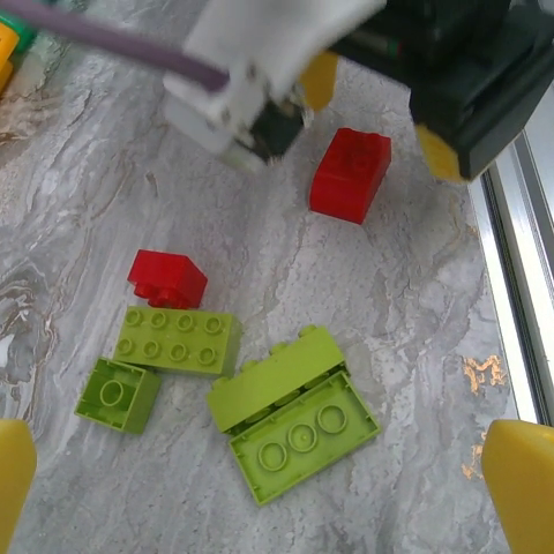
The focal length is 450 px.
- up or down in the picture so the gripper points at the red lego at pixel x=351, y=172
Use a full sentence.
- Pointing the TCP at the red lego at pixel x=351, y=172 means moving it in the image up.
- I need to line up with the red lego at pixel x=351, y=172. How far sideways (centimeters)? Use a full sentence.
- With respect to the gripper tips, the lateral displacement of the red lego at pixel x=351, y=172 is 5.2 centimetres to the right.
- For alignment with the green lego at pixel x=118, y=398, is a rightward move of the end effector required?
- no
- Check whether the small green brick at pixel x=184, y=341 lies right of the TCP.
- no
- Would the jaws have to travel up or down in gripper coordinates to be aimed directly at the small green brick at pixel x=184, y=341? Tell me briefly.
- You'd move down.
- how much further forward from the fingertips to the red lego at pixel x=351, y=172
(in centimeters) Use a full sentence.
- In the gripper's forward direction, the gap from the tips to the red lego at pixel x=351, y=172 measures 18.0 centimetres.
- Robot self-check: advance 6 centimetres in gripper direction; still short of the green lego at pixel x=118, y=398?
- yes
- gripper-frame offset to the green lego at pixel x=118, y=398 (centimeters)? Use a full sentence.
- Move 6.9 centimetres to the left, 8.2 centimetres down and 11.0 centimetres forward.
